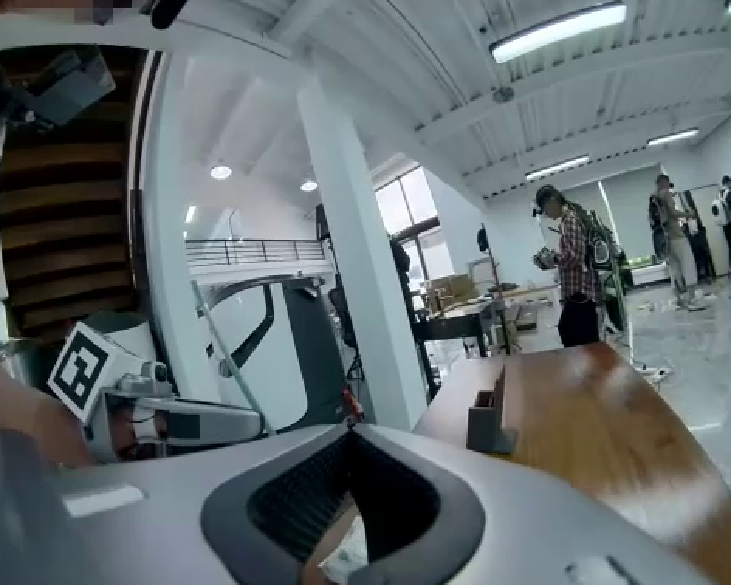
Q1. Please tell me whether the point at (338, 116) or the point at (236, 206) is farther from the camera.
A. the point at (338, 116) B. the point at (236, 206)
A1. B

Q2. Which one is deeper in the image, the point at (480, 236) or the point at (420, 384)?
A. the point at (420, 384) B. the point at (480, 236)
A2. B

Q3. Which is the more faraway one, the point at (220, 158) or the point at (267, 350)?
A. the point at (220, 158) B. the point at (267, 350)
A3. A

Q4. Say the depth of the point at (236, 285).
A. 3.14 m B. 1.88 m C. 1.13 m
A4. C

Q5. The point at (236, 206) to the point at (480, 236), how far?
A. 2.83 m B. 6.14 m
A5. B

